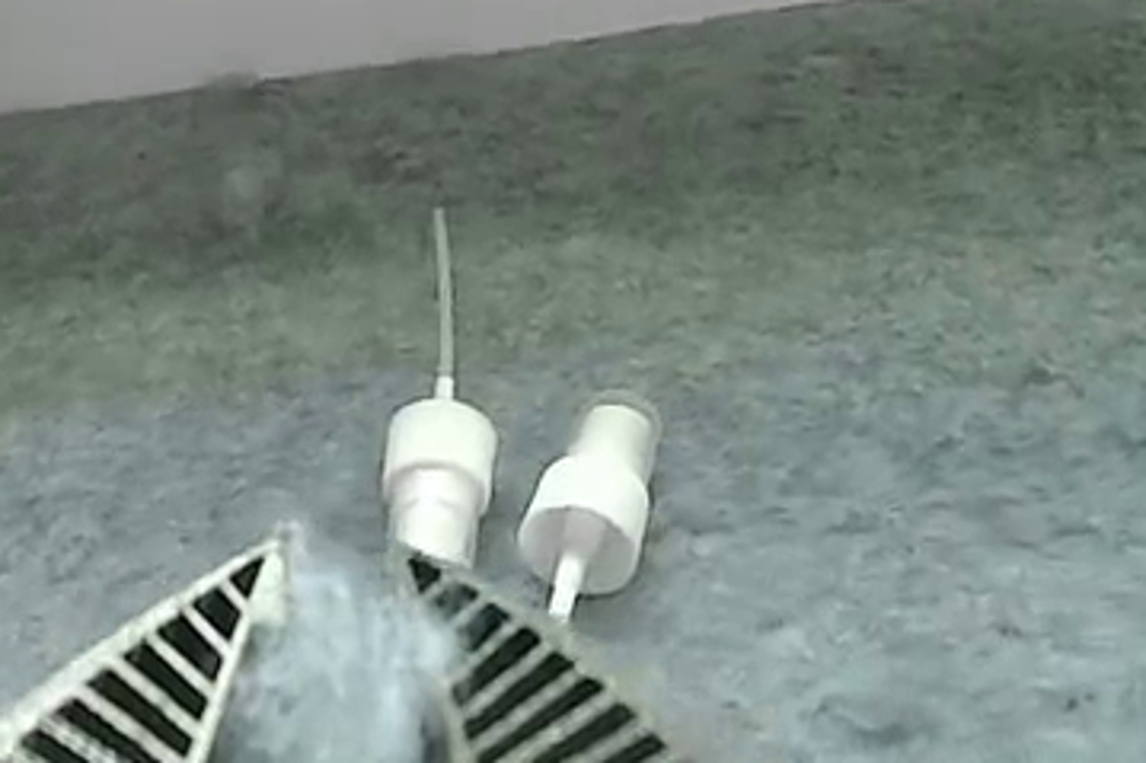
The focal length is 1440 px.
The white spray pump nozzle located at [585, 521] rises 2.1 cm from the tabletop.
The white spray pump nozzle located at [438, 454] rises 2.1 cm from the tabletop.
